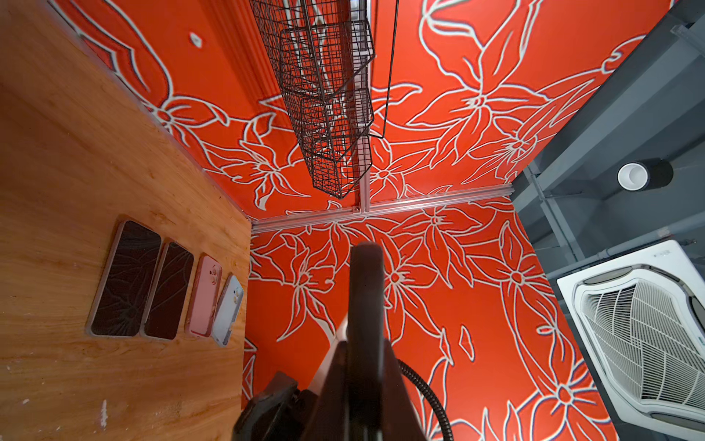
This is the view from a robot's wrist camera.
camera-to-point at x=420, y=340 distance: 73.1 cm
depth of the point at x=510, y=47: 45.5 cm
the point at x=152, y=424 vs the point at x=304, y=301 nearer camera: The point at x=152, y=424
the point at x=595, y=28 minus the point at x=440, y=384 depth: -23.9 cm
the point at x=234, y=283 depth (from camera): 64.5 cm
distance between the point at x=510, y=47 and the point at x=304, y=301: 78.9 cm
